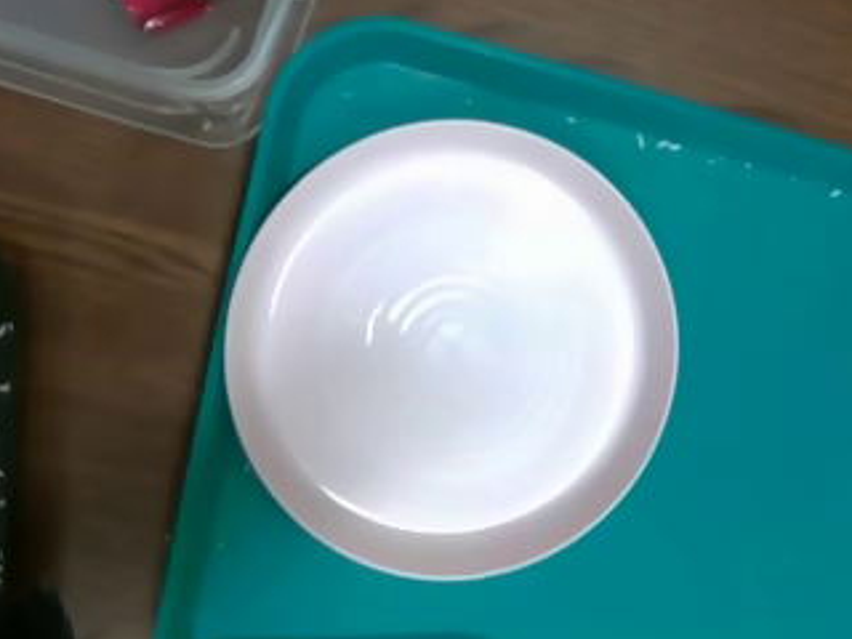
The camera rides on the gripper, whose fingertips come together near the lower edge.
For alignment with the white plate located at 451,342, the direction of travel is left.
The left-right offset of the tray located at 848,488 with respect to the end effector is 176 mm right.
The remaining forward travel before the fingers are even with the white plate located at 451,342 is 254 mm.
